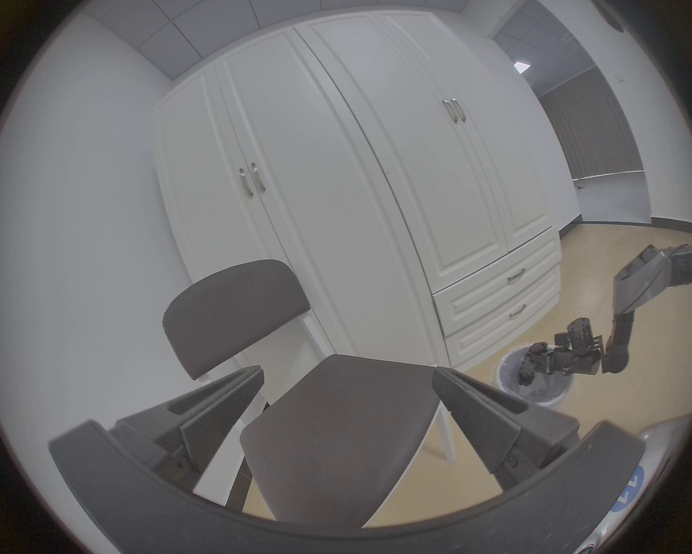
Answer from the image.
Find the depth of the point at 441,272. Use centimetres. around 61.6 centimetres
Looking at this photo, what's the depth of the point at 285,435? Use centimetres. around 30.1 centimetres
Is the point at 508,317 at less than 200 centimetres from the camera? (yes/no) yes
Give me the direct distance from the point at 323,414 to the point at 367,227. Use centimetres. around 52.0 centimetres
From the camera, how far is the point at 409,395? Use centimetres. around 29.9 centimetres
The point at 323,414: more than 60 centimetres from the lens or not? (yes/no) no
